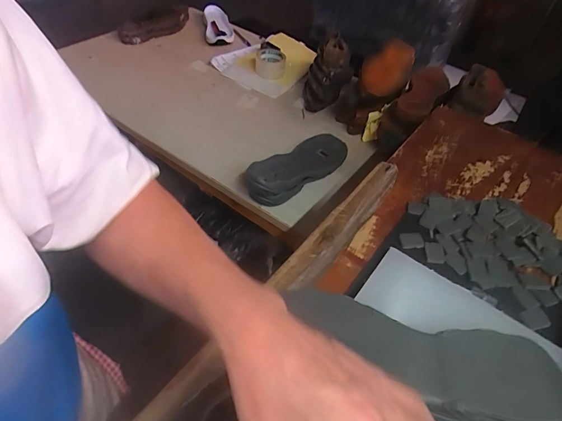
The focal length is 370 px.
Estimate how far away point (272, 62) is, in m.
1.122
